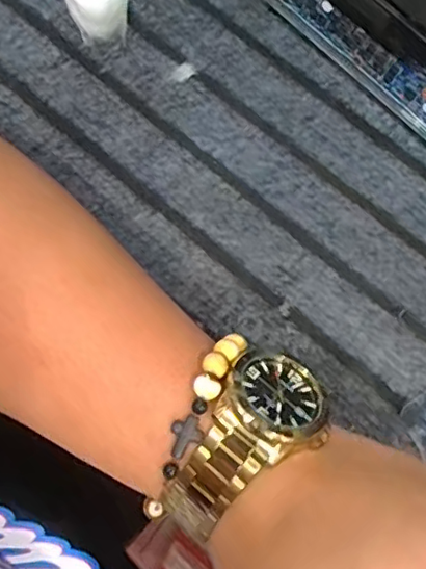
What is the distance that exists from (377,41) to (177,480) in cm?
22.1

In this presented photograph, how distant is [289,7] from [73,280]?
0.635 feet

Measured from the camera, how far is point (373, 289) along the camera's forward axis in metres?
0.302

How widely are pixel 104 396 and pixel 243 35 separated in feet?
0.722

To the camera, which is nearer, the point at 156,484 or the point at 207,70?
the point at 156,484

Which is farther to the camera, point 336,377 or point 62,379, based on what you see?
point 336,377

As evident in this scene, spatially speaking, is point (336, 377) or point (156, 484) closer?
point (156, 484)

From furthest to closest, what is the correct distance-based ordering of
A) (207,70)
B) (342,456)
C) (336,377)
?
(207,70) > (336,377) > (342,456)

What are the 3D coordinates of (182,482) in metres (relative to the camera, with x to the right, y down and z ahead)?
(-0.010, 0.070, 0.223)

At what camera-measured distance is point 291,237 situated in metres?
0.309

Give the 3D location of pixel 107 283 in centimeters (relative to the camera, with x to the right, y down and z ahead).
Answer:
(-4.1, -0.1, 23.9)

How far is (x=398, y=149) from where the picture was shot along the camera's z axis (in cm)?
31.6

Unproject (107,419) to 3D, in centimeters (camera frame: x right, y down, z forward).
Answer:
(-3.7, 4.7, 22.0)

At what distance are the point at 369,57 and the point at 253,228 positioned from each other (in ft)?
0.352

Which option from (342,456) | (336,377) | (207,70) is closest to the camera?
(342,456)

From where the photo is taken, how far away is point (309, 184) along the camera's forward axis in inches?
12.35

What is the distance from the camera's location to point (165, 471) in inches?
8.76

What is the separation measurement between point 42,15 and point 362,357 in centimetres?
25.9

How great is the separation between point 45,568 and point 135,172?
0.216m

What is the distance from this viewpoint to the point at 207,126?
321 millimetres

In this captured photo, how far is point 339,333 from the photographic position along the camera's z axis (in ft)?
0.982

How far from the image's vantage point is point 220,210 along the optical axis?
1.024 feet

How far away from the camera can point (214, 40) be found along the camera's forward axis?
33.1 cm
